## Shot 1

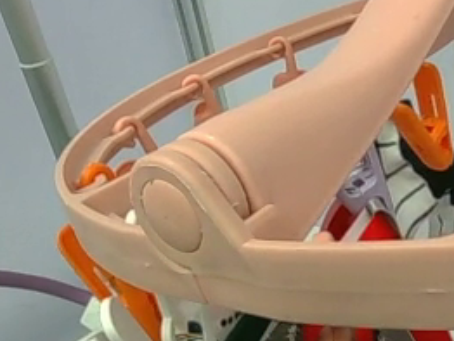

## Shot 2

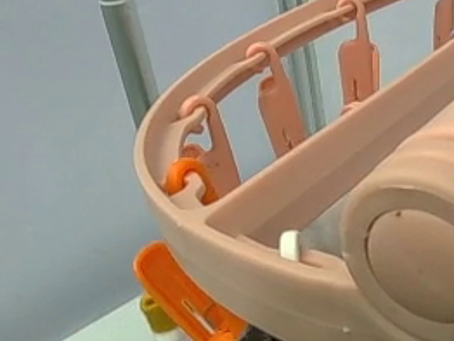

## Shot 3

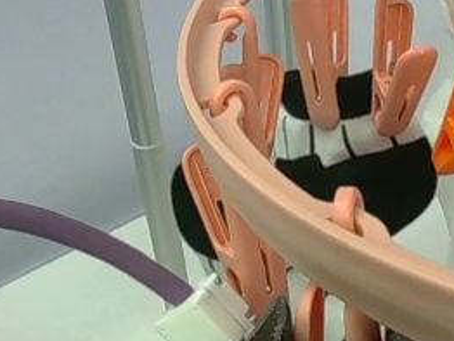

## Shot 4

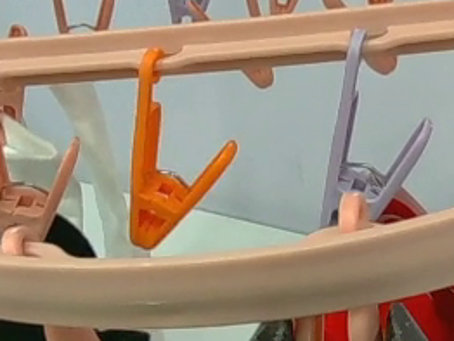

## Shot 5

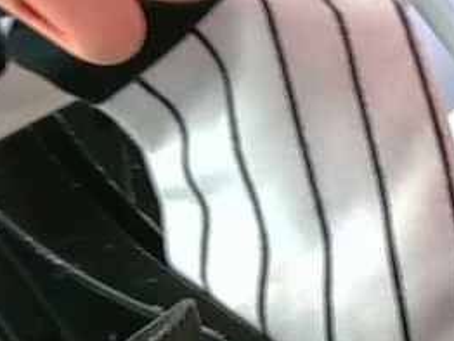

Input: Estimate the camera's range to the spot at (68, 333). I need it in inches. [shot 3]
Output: 28.1 inches
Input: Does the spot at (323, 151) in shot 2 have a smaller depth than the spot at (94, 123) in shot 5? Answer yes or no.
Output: yes
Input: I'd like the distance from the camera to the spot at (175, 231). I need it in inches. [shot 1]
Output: 5.1 inches
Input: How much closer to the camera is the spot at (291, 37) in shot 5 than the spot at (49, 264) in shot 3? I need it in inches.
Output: 26.3 inches
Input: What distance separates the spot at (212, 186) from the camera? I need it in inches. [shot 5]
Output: 6.0 inches
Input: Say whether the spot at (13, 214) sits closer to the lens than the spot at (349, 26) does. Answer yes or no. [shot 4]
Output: no
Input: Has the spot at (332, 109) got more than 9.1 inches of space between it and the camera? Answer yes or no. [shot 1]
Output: no
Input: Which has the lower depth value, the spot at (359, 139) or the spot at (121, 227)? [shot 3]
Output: the spot at (359, 139)
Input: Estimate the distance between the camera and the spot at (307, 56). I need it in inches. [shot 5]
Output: 5.6 inches
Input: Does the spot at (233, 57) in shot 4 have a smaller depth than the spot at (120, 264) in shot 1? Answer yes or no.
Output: no
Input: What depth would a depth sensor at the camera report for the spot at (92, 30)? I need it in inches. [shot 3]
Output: 32.5 inches
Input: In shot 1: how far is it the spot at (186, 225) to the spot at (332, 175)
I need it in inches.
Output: 1.3 inches
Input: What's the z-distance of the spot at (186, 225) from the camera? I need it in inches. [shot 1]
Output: 5.0 inches
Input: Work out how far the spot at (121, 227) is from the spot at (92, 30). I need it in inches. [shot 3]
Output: 9.2 inches
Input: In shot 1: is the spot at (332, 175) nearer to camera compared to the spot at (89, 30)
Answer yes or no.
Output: yes
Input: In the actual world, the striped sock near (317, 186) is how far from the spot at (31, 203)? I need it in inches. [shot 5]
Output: 3.1 inches
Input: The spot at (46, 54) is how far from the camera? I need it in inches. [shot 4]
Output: 9.3 inches
